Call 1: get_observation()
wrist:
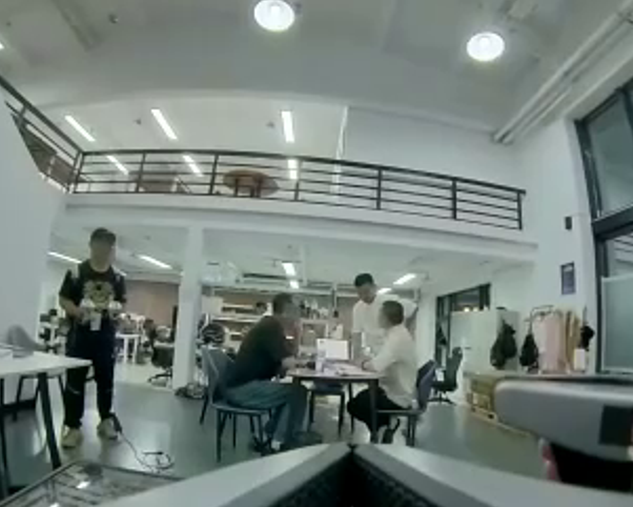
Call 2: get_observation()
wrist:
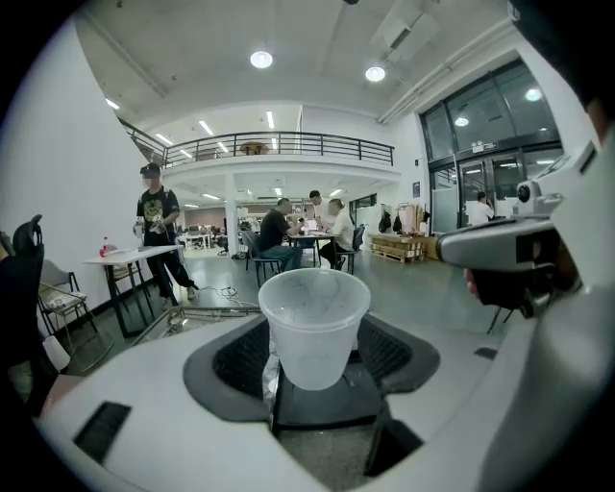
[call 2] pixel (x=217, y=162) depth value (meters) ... 3.06
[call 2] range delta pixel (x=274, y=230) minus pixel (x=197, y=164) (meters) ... -1.07
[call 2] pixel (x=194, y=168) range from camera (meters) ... 2.99
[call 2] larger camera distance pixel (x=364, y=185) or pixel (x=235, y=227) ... pixel (x=364, y=185)
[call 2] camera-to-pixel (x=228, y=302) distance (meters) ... 1.52
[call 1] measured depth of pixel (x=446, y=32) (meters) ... 4.17
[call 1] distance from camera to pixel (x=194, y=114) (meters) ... 6.23
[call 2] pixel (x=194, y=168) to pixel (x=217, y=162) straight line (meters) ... 0.71
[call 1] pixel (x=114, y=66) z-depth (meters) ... 4.69
